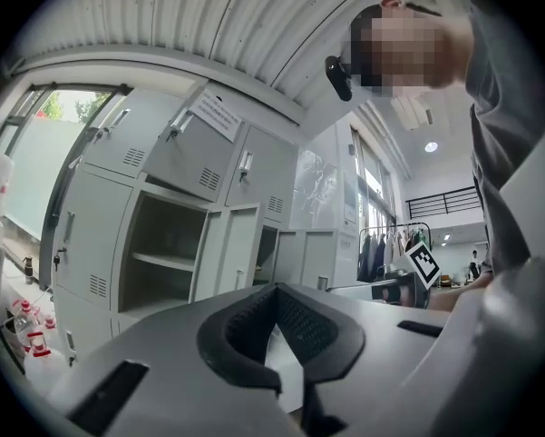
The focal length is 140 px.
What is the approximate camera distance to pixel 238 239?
0.33m

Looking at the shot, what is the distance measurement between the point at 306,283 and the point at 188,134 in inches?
25.29

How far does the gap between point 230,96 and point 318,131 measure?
104.5 cm

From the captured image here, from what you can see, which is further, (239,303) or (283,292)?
(283,292)

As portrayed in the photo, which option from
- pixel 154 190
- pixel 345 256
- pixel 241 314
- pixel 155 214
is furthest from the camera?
pixel 345 256

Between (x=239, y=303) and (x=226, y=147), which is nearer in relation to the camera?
(x=239, y=303)

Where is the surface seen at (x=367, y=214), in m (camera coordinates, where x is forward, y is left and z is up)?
(2.607, -2.052, 0.066)

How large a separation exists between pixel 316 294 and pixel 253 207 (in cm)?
24.4

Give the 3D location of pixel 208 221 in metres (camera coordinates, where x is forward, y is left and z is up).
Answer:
(0.447, 0.222, -0.010)

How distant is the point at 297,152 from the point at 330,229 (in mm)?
505

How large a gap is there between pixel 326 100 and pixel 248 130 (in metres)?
1.19

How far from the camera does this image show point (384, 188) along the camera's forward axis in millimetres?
3794

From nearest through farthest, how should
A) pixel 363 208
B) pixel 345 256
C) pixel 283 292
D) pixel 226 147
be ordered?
pixel 283 292
pixel 226 147
pixel 345 256
pixel 363 208

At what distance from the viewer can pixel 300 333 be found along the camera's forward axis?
73 millimetres

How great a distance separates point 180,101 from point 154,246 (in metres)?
1.14

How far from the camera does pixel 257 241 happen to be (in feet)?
0.93

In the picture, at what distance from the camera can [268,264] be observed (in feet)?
2.21

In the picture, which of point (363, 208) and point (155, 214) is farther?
point (363, 208)

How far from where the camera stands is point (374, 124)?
313.7cm

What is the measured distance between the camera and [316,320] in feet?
0.21

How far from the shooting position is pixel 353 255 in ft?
5.51

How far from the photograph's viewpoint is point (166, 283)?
2.000 ft

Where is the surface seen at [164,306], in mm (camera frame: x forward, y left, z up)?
(441, 461, -382)
